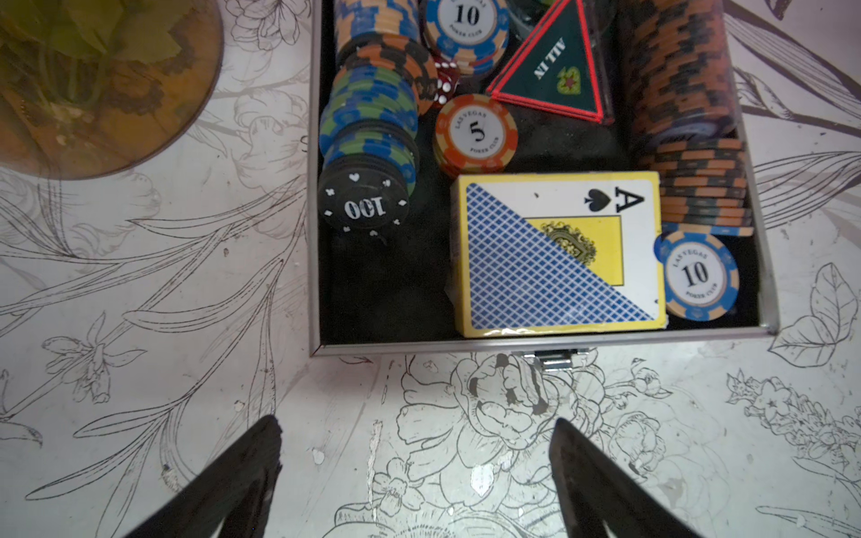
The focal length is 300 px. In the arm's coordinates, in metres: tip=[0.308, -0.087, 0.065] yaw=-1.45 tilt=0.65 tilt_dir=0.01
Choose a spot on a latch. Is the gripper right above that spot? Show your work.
Latch: pixel (556, 361)
Going straight down, the gripper lands at: (407, 393)
Offset right in the picture ~ 0.061 m
Offset up in the picture ~ 0.018 m
Picture right, in the arm's axes = (cos(yaw), sin(yaw)) = (cos(-1.45), sin(-1.45)) = (0.121, -0.993)
Picture up, in the arm's axes = (-sin(yaw), cos(yaw)) = (0.993, 0.121)
Move = offset right * picture right + offset up * picture up = 0.061 * (0.121, -0.993) + 0.018 * (0.993, 0.121) = (0.025, -0.058) m
Goal = tip + move = (0.308, -0.087) + (0.025, -0.058) = (0.333, -0.145) m
Length of the move = sqrt(0.025**2 + (-0.058)**2) = 0.063 m
Lined up (within 0.02 m)? 0.063 >= 0.02, so no
